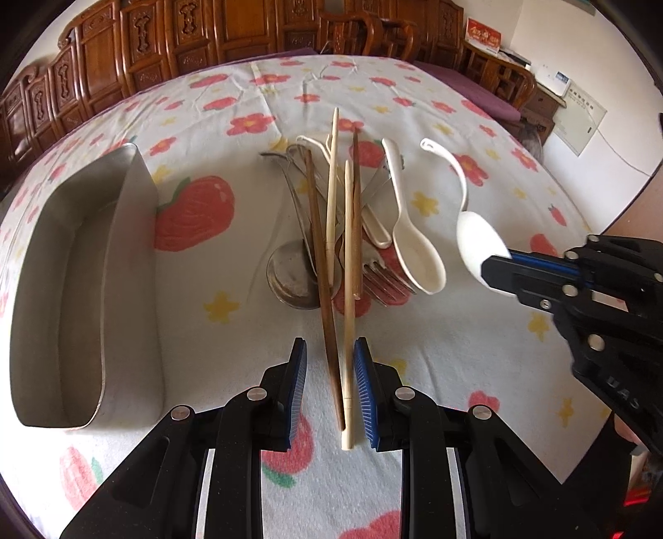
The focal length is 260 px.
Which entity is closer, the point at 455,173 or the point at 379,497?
the point at 379,497

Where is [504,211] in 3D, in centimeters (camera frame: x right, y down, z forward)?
(17.1, -6.9, 20.2)

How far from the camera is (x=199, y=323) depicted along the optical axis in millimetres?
134

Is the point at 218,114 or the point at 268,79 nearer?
the point at 218,114

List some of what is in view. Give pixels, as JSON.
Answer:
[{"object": "wall", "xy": [580, 37]}]

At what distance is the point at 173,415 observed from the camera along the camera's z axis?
0.063 m

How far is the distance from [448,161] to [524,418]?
0.807 feet

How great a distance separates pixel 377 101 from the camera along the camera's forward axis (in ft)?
0.934

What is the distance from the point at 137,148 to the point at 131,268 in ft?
0.339

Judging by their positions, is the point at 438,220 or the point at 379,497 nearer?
the point at 379,497

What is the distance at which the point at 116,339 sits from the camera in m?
0.081

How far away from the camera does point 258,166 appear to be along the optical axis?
0.198m

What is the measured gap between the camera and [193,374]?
121 millimetres

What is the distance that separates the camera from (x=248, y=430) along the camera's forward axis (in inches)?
2.40

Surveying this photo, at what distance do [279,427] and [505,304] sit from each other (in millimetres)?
171

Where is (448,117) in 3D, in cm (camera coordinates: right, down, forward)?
(17.4, -24.3, 29.1)

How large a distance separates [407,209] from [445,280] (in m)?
0.067

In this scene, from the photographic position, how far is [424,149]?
0.763 ft
